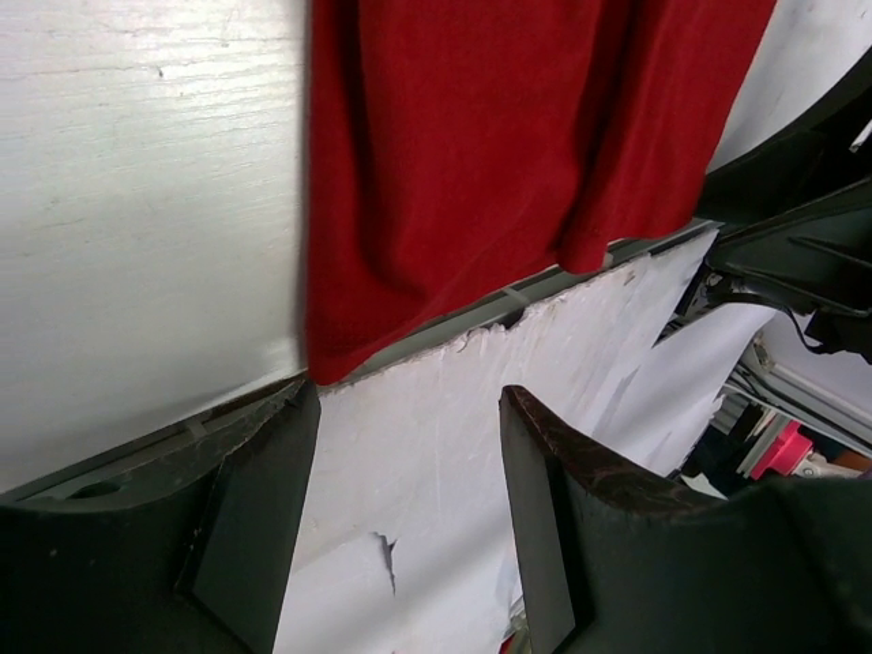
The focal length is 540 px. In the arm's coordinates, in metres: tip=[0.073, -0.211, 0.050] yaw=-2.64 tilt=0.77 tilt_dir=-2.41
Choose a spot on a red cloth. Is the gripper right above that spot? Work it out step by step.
Red cloth: pixel (497, 136)
Spot straight below the gripper: (358, 352)
Gap right in the picture ≈ 0.056 m
Gap up in the picture ≈ 0.052 m
Picture right, in the arm's axes = (cos(yaw), sin(yaw)) = (cos(-2.64), sin(-2.64)) = (-0.877, -0.481)
Picture up, in the arm's axes = (-sin(yaw), cos(yaw)) = (0.481, -0.877)
Move = gap right × picture right + gap up × picture up = 0.056 × (-0.877, -0.481) + 0.052 × (0.481, -0.877) = (-0.024, -0.073) m
Target = tip + move = (0.073, -0.211) + (-0.024, -0.073) = (0.049, -0.284) m
Length of the move = √((-0.024)² + (-0.073)²) = 0.077 m
Lined up (within 0.02 m)? 0.077 ≥ 0.02, so no
